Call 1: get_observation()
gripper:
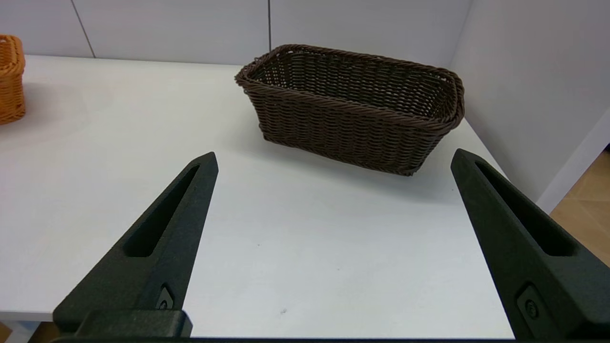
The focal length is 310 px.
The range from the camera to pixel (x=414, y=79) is 474 mm.
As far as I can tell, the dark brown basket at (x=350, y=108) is 350 mm from the camera.
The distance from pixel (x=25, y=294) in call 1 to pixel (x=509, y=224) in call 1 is 363 mm.
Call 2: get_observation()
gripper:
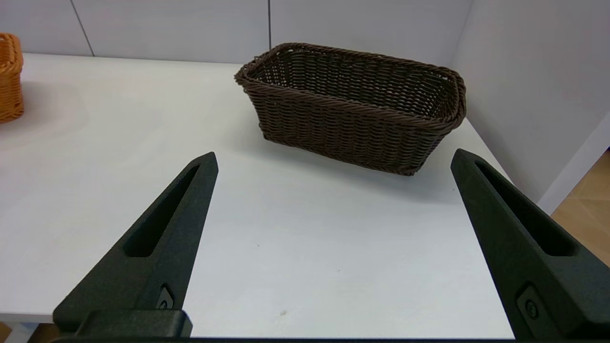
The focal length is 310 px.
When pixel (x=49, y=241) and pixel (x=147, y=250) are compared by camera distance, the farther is pixel (x=49, y=241).
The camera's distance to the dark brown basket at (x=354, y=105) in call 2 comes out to 347 mm.
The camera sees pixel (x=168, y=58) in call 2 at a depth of 704 mm.
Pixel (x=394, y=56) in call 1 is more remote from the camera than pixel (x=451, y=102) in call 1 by 277 mm.
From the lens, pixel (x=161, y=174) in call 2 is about 396 mm away.
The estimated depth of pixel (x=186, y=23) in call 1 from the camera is 650 mm.
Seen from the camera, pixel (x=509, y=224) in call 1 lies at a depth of 85 mm.
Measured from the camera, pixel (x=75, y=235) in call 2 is 317 mm away.
